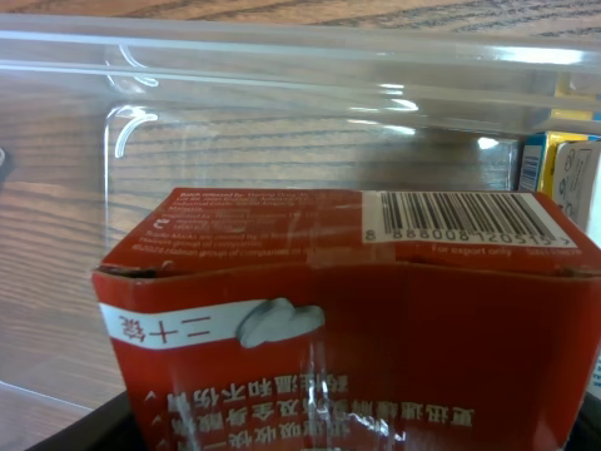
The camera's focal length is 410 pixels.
the container seen at 132,108 separation from fingertips: 18.0 cm
range to the box seen at 337,320: 5.6 cm
wrist image vertical delta from the gripper axis to the box seen at 337,320: Up: 3.6 cm
